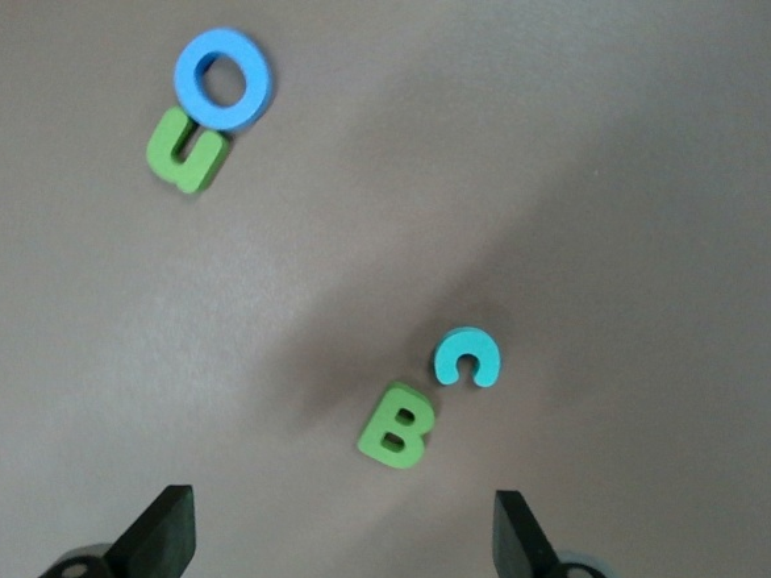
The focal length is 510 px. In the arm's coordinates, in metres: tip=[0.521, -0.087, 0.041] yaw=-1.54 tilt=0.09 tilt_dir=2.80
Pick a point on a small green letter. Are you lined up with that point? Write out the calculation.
Small green letter: at (400, 421)
Going straight down, the gripper lands at: (355, 453)
Error right in the picture ≈ 0.019 m
Error up in the picture ≈ 0.016 m
Picture right, in the arm's axes = (cos(yaw), sin(yaw)) = (cos(-1.54), sin(-1.54)) = (0.031, -1.000)
Picture up, in the arm's axes = (-sin(yaw), cos(yaw)) = (1.000, 0.031)
Move = error right × picture right + error up × picture up = 0.019 × (0.031, -1.000) + 0.016 × (1.000, 0.031) = (0.017, -0.019) m
New position = tip + move = (0.521, -0.087) + (0.017, -0.019) = (0.538, -0.106) m
Length of the move = √(0.017² + (-0.019)²) = 0.025 m
Lined up (within 0.02 m)? 0.025 ≥ 0.02, so no
